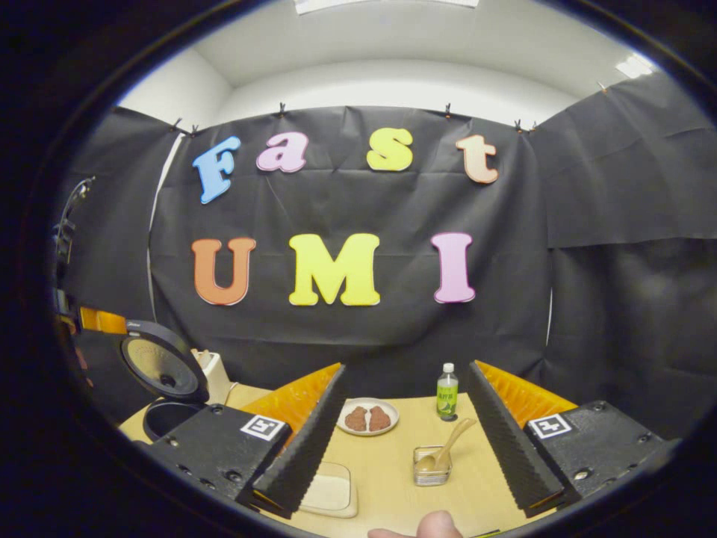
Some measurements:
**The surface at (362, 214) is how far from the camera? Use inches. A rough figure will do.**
Approximately 38 in.

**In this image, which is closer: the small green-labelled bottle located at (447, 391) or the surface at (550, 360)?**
The small green-labelled bottle located at (447, 391).

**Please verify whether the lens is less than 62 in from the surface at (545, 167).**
Yes.

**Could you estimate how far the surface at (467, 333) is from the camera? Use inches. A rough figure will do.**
Approximately 35 in.

